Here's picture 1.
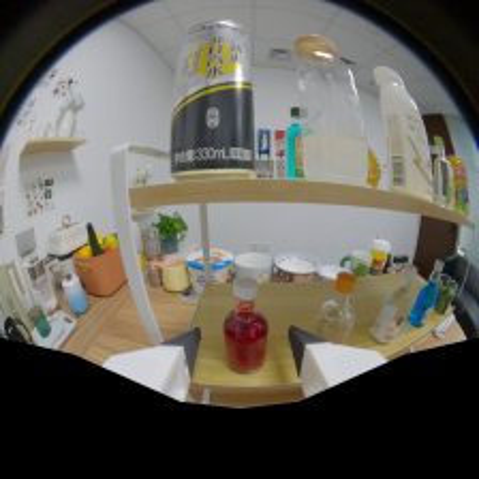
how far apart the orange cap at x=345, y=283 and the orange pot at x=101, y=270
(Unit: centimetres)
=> about 61.0 cm
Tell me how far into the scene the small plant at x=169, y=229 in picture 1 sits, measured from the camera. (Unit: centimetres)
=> about 127.0 cm
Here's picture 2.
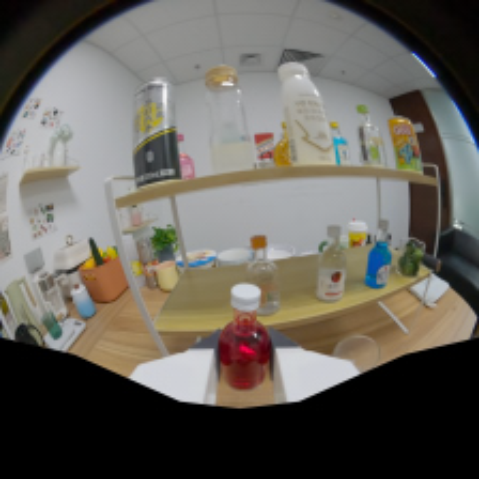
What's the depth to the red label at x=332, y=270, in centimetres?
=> about 20.3 cm
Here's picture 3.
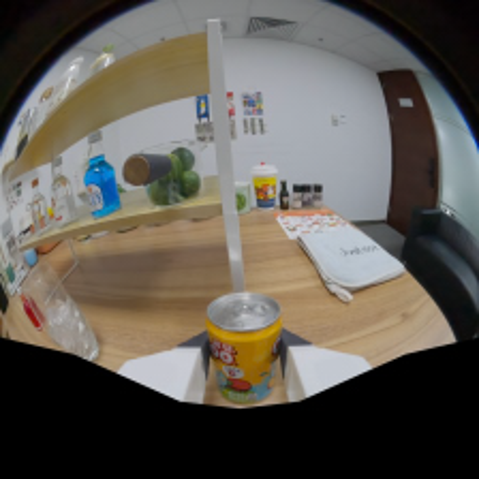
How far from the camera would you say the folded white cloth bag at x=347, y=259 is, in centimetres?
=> about 29.2 cm
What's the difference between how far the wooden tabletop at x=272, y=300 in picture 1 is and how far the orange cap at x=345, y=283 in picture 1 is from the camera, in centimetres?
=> about 14.0 cm
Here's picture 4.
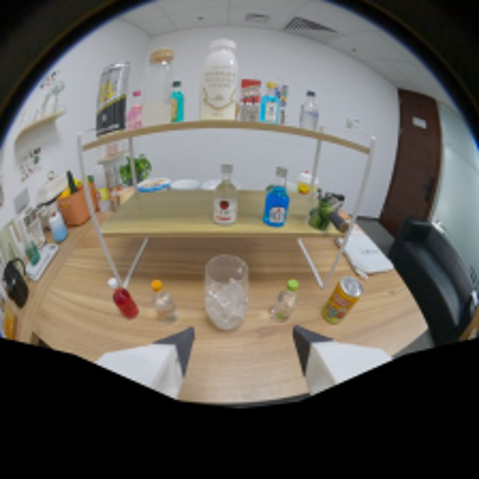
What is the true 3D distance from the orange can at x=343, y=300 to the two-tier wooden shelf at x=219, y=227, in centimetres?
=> about 25.7 cm
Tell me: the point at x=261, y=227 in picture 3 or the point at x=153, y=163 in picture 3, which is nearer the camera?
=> the point at x=153, y=163 in picture 3
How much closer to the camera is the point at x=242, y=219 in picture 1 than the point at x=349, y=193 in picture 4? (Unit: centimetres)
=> 29.5 cm
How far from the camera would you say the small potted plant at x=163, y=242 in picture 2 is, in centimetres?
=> about 133.2 cm
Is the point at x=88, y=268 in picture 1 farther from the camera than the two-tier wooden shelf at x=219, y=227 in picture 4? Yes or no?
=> yes
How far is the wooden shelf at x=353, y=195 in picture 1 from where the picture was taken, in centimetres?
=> about 8.0 cm
